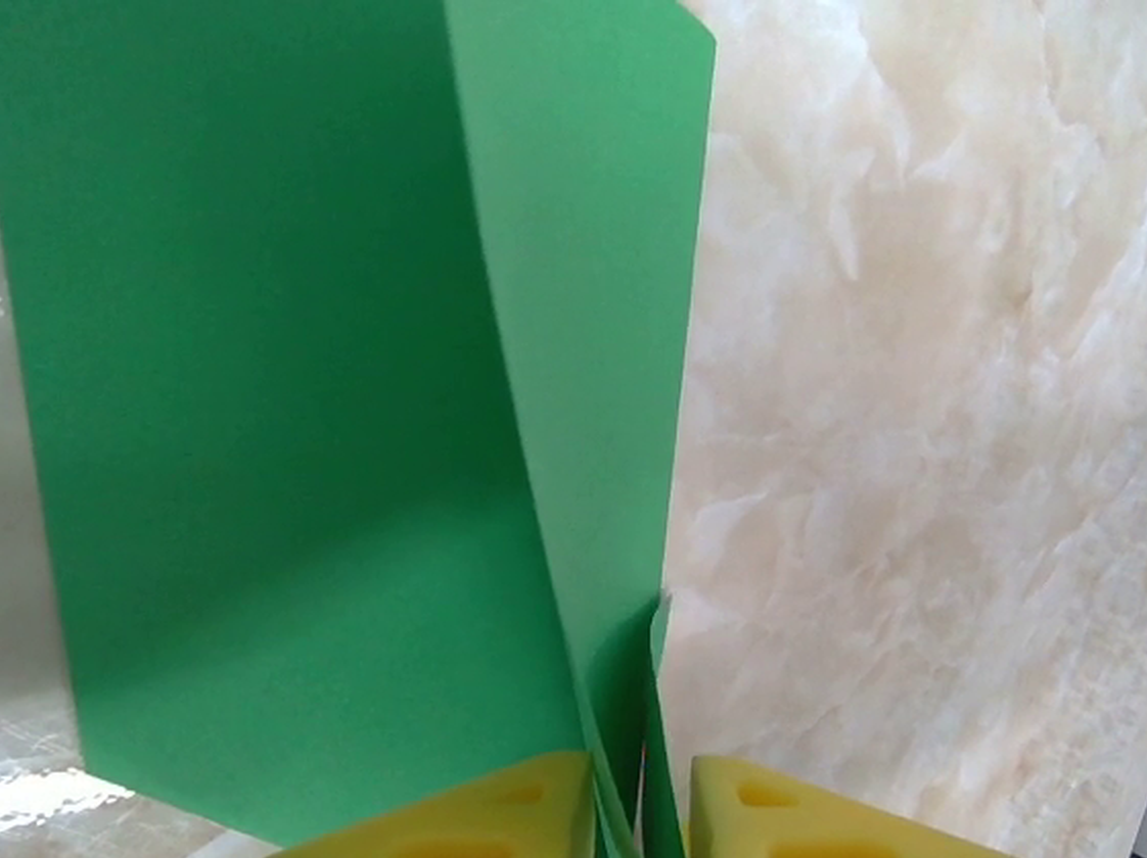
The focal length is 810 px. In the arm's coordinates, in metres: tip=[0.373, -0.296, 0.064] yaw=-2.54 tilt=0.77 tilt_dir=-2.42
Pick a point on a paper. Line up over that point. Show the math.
Paper: at (352, 550)
Going straight down, the gripper lands at: (437, 638)
Error right in the image ≈ -0.011 m
Error up in the image ≈ 0.018 m
Image right, in the arm's axes = (cos(yaw), sin(yaw)) = (cos(-2.54), sin(-2.54)) = (-0.824, -0.566)
Image up, in the arm's axes = (-sin(yaw), cos(yaw)) = (0.566, -0.824)
Move = error right · image right + error up · image up = -0.011 · (-0.824, -0.566) + 0.018 · (0.566, -0.824) = (0.019, -0.009) m
Goal = tip + move = (0.373, -0.296) + (0.019, -0.009) = (0.392, -0.305) m
Length of the move = √(0.019² + (-0.009)²) = 0.021 m
Lined up already (within 0.02 m)? 0.021 ≥ 0.02, so no
